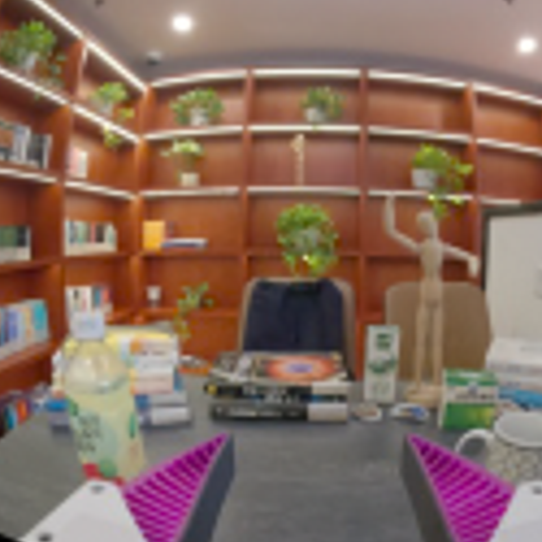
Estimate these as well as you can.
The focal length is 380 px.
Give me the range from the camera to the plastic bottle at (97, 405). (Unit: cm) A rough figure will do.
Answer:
28 centimeters
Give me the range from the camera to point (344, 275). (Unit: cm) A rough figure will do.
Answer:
260 centimeters
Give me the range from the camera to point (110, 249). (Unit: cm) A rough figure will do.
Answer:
266 centimeters
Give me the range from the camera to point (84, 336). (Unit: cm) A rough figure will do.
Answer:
29 centimeters
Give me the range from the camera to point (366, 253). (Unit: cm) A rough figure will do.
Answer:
251 centimeters
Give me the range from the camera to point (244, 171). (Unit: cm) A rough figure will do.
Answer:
255 centimeters
